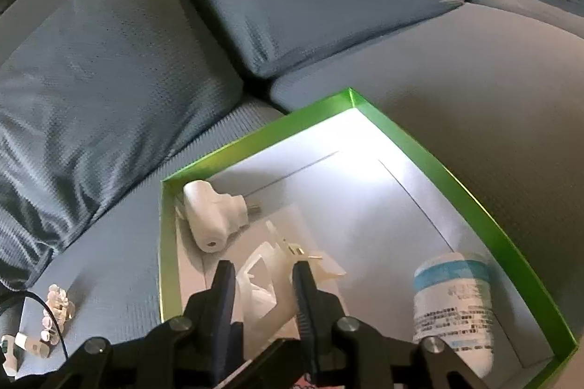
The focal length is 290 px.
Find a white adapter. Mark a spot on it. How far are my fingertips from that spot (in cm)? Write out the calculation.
Where the fingertips would meet: pixel (266, 280), depth ≈ 12.9 cm
White adapter: pixel (212, 214), depth ≈ 23.9 cm
Forward = object depth - fingertip depth = 23.9 - 12.9 = 11.0 cm
Right of the fingertips ≈ -4.5 cm
Down from the fingertips ≈ -2.6 cm
Straight-line distance = √(forward² + right² + down²) = √(11.0² + (-4.5)² + (-2.6)²) = 12.2 cm
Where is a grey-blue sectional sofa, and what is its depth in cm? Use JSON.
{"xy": [425, 62], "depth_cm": 34.0}
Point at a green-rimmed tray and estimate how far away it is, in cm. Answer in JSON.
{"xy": [482, 222], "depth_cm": 13.0}
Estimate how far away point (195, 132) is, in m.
0.429
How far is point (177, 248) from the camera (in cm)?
21.9
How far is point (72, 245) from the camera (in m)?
0.431
